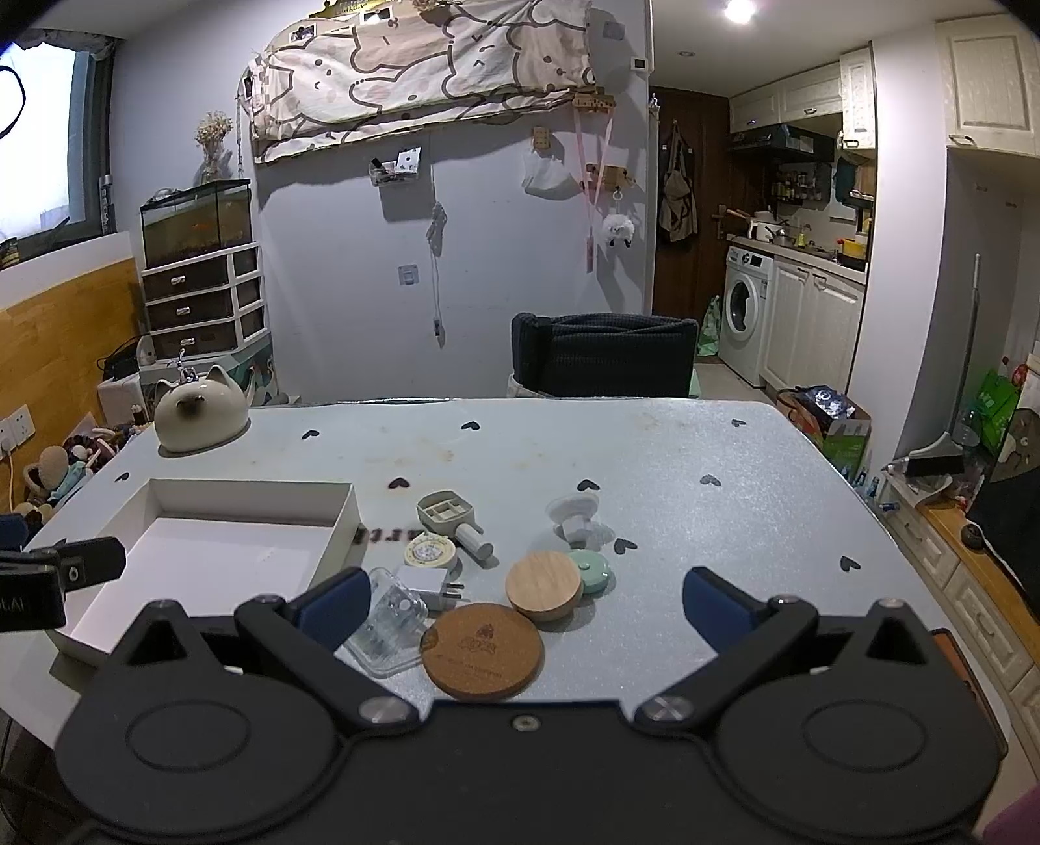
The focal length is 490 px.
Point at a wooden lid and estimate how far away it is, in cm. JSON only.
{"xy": [543, 584], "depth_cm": 40.7}
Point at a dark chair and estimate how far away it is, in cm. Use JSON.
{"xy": [602, 355], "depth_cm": 91.5}
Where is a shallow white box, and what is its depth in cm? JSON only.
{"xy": [195, 498], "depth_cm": 50.2}
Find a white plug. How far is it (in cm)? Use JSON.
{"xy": [426, 585], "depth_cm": 40.5}
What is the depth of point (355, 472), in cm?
61.2
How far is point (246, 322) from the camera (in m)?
1.169
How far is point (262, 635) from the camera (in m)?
0.070
